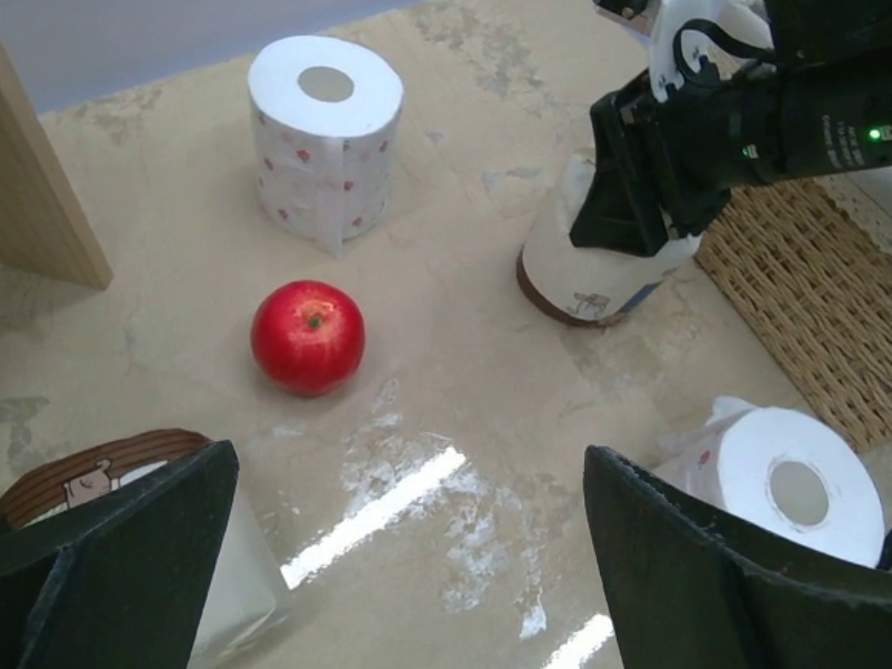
Query: Considering the cream-wrapped paper towel roll at (326, 97) and the red apple, which is farther from the gripper's fingertip position?
Result: The cream-wrapped paper towel roll
Query: What lateral direction should the gripper take to approach the bare white roll at (771, 466)?
Result: Right
Query: If someone slid the cream-wrapped paper towel roll at (326, 97) over to the bare white roll at (771, 466), would it travel up or down in the frame?
Result: Down
